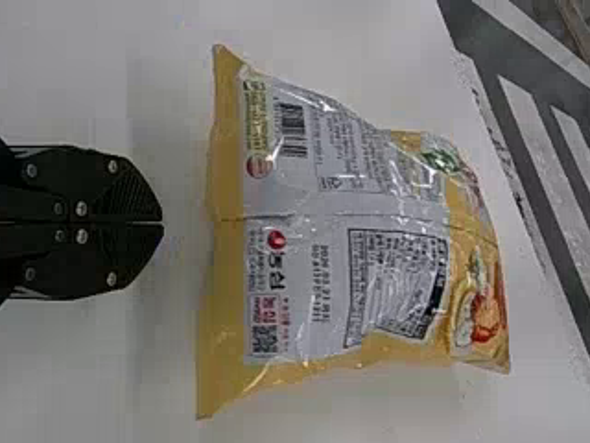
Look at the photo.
- distance camera to point x=458, y=100 (centimetres): 51.8
- the yellow snack bag at x=351, y=229 distance from viewpoint (centimetres): 19.4
- point x=434, y=394 observed depth (centimetres): 28.9
